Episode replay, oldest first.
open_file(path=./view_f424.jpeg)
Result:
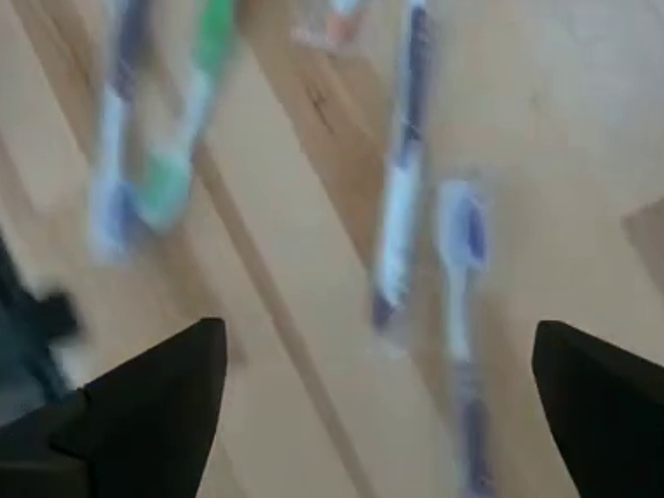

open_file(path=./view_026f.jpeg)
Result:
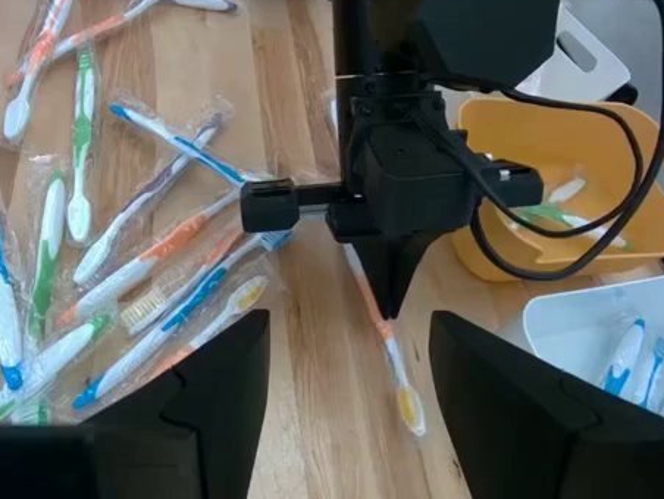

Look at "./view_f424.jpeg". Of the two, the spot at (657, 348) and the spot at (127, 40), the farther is the spot at (127, 40).
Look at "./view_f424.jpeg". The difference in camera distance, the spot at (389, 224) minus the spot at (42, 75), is -33 mm.
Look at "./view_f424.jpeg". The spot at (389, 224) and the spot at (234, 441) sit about 108 mm from each other.
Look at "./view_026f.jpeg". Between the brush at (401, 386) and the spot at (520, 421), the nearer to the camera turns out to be the spot at (520, 421).
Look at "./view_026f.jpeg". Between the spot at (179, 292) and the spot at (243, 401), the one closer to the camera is the spot at (243, 401).
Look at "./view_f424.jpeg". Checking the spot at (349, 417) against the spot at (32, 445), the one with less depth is the spot at (32, 445).
